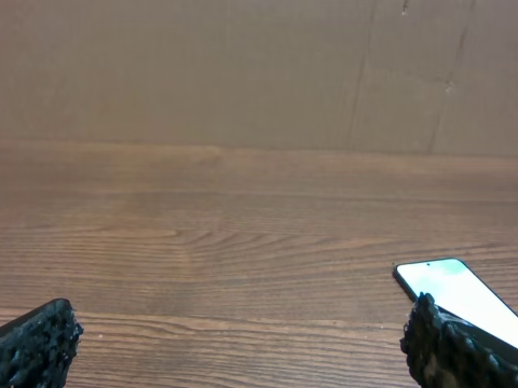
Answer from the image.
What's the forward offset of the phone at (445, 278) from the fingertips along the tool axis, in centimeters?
Around 19.3 cm to go.

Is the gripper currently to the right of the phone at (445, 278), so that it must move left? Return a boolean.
False

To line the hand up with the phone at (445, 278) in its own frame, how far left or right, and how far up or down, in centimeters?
Move the gripper 18.9 cm to the right and 14.6 cm down.

